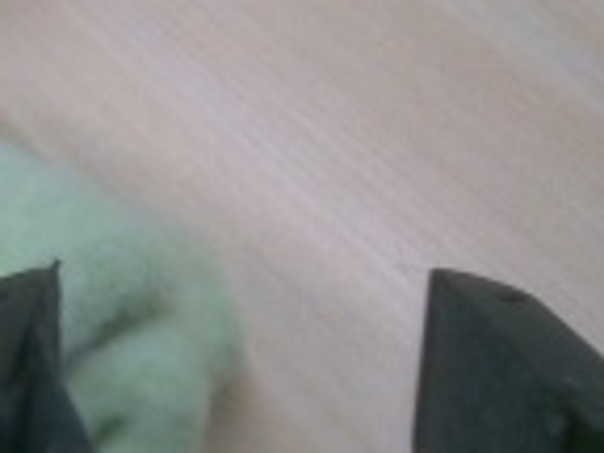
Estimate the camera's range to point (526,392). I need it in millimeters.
approximately 83 mm
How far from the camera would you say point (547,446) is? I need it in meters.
approximately 0.078 m
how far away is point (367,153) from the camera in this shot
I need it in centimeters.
approximately 18.3 cm
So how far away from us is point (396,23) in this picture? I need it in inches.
approximately 7.7 in
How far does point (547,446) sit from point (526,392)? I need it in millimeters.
approximately 6 mm
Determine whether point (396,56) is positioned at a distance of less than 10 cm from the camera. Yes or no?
no
